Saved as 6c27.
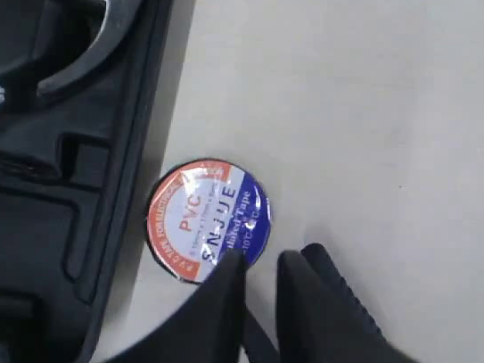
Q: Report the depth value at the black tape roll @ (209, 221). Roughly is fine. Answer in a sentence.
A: Relative to the camera, the black tape roll @ (209, 221) sits at a depth of 181 millimeters.
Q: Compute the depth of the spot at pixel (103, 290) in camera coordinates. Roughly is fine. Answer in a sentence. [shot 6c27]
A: Seen from the camera, the spot at pixel (103, 290) lies at a depth of 168 millimeters.
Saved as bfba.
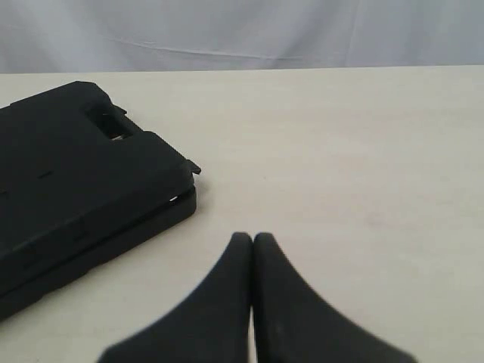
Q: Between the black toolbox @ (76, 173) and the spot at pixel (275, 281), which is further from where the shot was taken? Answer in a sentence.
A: Of the pair the spot at pixel (275, 281) and the black toolbox @ (76, 173), the one farther out is the black toolbox @ (76, 173).
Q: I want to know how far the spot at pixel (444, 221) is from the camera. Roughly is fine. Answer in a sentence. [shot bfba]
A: Seen from the camera, the spot at pixel (444, 221) lies at a depth of 344 millimeters.
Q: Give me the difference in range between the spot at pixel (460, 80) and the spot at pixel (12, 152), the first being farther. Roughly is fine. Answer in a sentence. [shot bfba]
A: Subtracting the depth of the spot at pixel (12, 152) from that of the spot at pixel (460, 80) gives 201 millimeters.
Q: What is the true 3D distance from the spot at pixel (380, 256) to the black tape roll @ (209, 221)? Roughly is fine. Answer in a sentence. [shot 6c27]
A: Taking depth into account, the spot at pixel (380, 256) and the black tape roll @ (209, 221) are 85 millimeters apart.
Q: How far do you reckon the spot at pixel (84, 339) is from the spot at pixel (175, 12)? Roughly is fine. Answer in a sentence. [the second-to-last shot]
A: The spot at pixel (175, 12) lies at a distance from the spot at pixel (84, 339) of about 146 millimeters.
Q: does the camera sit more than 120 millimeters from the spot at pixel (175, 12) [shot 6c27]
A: yes
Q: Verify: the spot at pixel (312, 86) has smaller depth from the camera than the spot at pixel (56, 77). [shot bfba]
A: yes
